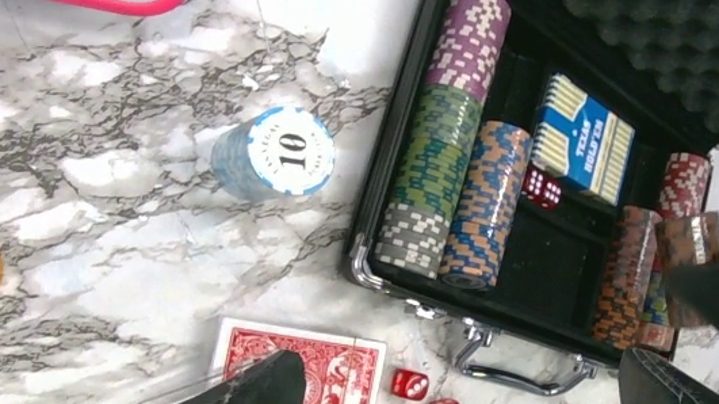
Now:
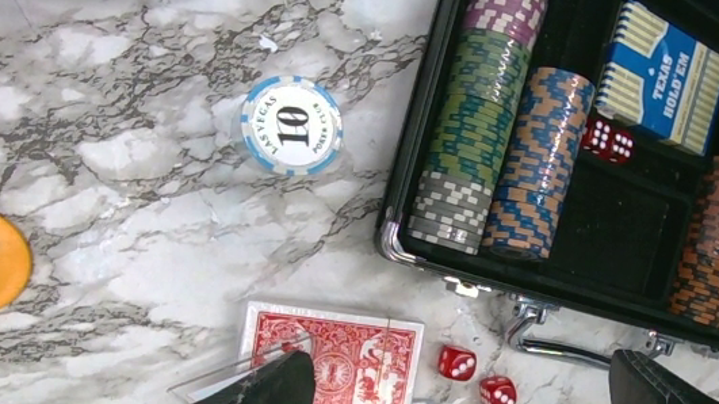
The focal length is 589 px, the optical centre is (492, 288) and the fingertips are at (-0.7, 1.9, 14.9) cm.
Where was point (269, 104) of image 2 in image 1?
[273, 129]
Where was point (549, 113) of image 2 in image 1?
[497, 159]
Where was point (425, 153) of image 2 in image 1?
[393, 188]
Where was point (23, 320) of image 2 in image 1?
out of view
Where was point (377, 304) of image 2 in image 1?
[338, 327]
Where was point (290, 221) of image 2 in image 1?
[261, 245]
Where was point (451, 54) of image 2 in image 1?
[417, 104]
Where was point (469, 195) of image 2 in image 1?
[432, 225]
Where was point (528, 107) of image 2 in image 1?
[479, 154]
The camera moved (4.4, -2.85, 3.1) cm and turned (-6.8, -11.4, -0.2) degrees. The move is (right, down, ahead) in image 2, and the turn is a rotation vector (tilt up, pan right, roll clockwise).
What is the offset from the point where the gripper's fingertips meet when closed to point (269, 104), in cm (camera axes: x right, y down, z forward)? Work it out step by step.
Same point in image 1: (273, 129)
Lens distortion: small
Without the rotation = (273, 129) rotated by (6.8, 11.4, 0.2) degrees = (394, 61)
Shift in x = 394 − 269 = 125 px
Pixels from centre = 394 − 492 = -98 px
Depth = (focal length × move right − pixels from centre × move ahead) ÷ shift = (589 × 4.4 − (-98) × 3.1) ÷ 125 = (2591.6 − (-303.8)) ÷ 125 = 2895.4 ÷ 125 = 23.2 cm
Right of the camera ≈ -8.9 cm
Down from the camera ≈ -7.3 cm
From the fingertips = (right, down, depth) − fingertips = (-8.9, -7.3, 23.2) − (-0.7, 1.9, 14.9) = (-8.2, -9.2, 8.3) cm
Is that point where the fingertips would close? no
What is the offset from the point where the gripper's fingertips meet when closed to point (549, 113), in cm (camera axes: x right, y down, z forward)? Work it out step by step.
Same point in image 1: (497, 159)
Lens distortion: small
Without the rotation = (497, 159) rotated by (6.8, 11.4, 0.2) degrees = (619, 80)
Shift in x = 619 − 549 = 70 px
Pixels from centre = 619 − 492 = 127 px
Depth = (focal length × move right − pixels from centre × move ahead) ÷ shift = (589 × 4.4 − 127 × 3.1) ÷ 70 = (2591.6 − 393.7) ÷ 70 = 2197.9 ÷ 70 = 31.4 cm
Right of the camera = (x − centre x) × depth ÷ focal length = (549 − 492) × 31.4 ÷ 589 = 3.0 cm
Down from the camera = (y − centre y) × depth ÷ focal length = (113 − 288) × 31.4 ÷ 589 = -9.3 cm
From the fingertips = (right, down, depth) − fingertips = (3.0, -9.3, 31.4) − (-0.7, 1.9, 14.9) = (3.7, -11.2, 16.5) cm
Is that point where the fingertips would close? no
